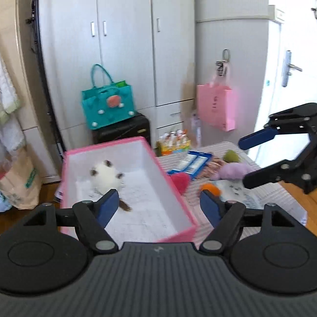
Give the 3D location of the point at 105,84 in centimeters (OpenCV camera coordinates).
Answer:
(-33.8, -47.0, 105.5)

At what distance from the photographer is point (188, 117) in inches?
57.53

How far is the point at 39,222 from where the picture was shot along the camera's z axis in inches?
2.93

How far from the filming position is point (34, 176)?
3.384ft

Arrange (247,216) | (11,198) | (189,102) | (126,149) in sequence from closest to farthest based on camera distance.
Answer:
(247,216)
(126,149)
(11,198)
(189,102)

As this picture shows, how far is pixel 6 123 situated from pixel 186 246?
1298 millimetres

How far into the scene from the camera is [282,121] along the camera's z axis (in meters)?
0.20

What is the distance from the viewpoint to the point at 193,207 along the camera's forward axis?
0.42m

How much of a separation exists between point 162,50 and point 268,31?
0.72 metres

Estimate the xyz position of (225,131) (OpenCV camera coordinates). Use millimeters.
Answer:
(429, -170, 1089)

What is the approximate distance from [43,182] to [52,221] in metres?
1.56

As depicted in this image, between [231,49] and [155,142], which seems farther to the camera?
[155,142]

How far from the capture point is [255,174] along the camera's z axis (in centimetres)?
15.9

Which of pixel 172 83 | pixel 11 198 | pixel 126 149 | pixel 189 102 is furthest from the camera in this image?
pixel 189 102

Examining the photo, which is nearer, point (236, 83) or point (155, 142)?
point (236, 83)

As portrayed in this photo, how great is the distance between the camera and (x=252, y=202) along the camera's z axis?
41.6cm

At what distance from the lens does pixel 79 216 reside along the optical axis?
0.274 feet

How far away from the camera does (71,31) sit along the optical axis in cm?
76.7

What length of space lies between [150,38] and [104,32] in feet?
1.00

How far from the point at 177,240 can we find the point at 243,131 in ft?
3.13

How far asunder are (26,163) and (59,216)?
1222mm

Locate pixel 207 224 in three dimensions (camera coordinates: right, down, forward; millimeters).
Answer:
(107, 149, 376)

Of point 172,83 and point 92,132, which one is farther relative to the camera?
point 172,83
